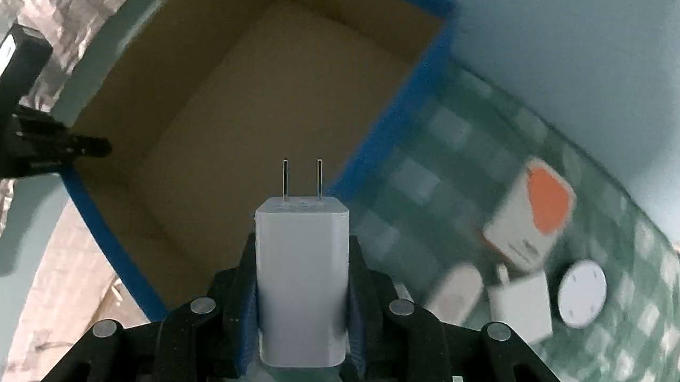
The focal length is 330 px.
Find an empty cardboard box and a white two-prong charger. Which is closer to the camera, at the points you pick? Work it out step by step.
Empty cardboard box: at (263, 85), depth ≈ 36.2 cm
White two-prong charger: at (301, 287), depth ≈ 9.1 cm
Comparison: 9.1 < 36.2
Closer: white two-prong charger
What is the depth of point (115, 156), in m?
0.354
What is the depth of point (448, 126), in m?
0.302
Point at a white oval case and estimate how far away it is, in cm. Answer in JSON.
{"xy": [456, 287], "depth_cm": 25.4}
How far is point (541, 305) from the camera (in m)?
0.217
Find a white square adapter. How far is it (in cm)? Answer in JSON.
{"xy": [522, 300], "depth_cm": 22.3}
